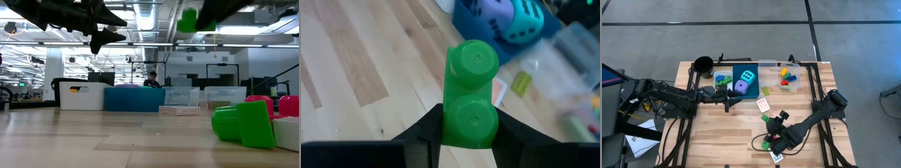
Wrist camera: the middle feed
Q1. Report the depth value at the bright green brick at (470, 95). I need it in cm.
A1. 8.0cm

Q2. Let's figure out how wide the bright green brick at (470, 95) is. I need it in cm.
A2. 2.8cm

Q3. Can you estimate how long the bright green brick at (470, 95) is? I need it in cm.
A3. 5.8cm

